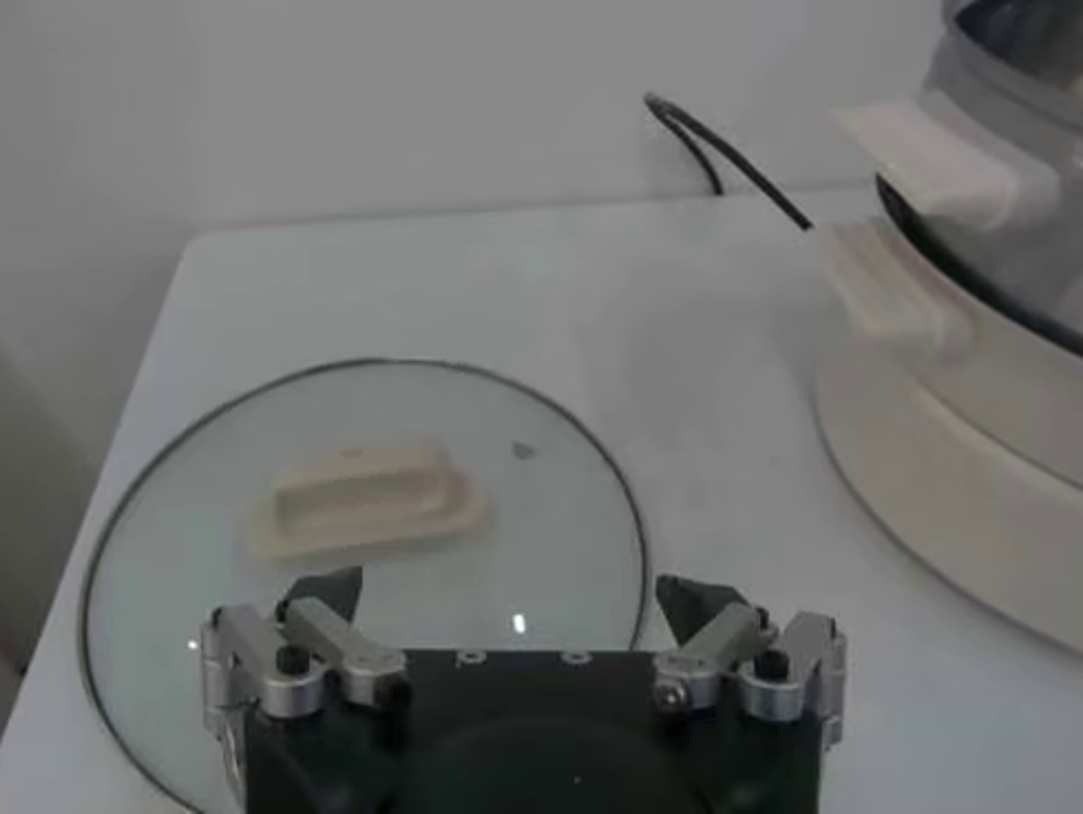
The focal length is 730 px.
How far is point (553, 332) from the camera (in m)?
0.50
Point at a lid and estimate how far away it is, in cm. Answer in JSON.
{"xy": [356, 520], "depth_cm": 33.8}
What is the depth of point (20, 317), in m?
0.63
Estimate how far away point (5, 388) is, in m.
0.68
